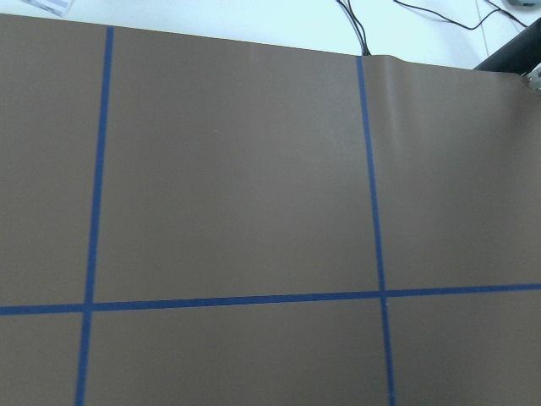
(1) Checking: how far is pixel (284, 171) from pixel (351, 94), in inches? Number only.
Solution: 7.4
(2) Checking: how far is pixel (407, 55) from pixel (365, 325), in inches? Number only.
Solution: 23.5
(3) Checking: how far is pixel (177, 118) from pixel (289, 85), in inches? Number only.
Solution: 7.5
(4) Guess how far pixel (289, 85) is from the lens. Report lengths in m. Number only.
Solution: 0.632
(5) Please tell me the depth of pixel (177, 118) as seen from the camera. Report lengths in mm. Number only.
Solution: 570
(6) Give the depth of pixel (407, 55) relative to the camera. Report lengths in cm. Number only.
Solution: 85.3
